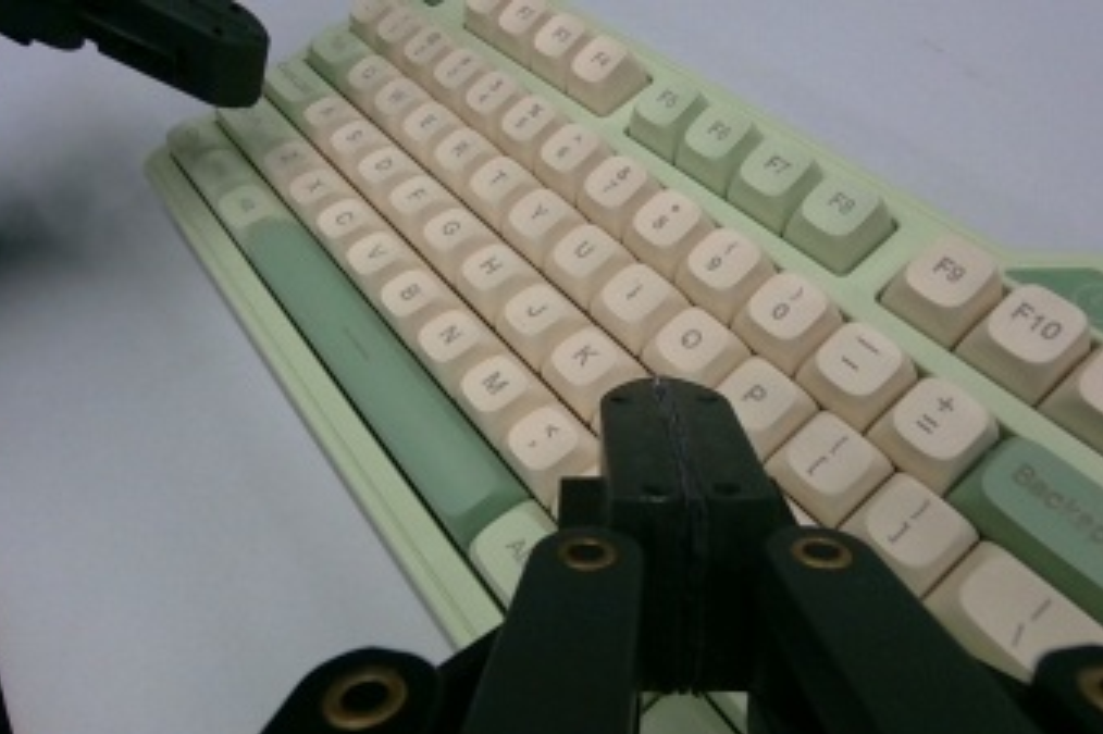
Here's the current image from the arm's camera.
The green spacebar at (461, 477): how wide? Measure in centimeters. About 1.8 centimetres.
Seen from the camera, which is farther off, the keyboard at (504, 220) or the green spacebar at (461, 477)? The keyboard.
